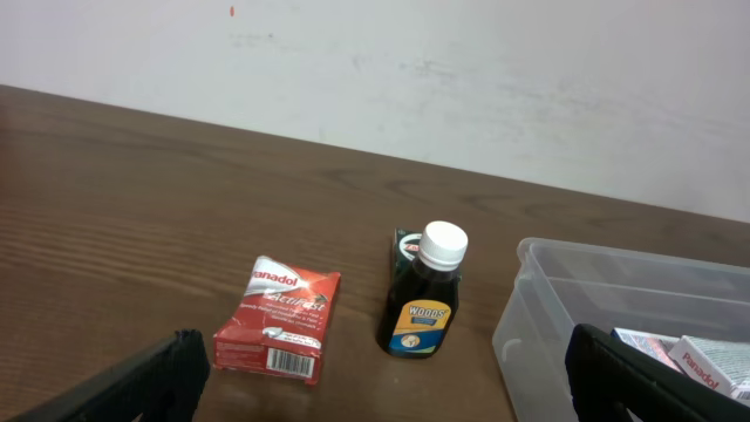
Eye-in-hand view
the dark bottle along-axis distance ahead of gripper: 5.4 inches
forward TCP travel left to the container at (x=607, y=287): 7.4 inches
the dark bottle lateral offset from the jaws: 1.2 inches right
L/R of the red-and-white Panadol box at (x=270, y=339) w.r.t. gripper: Left
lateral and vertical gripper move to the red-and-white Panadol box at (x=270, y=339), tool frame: 2.7 inches left; 4.3 inches down
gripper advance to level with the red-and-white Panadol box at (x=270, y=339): 4.5 inches
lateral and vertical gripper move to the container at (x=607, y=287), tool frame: 7.6 inches right; 4.9 inches down
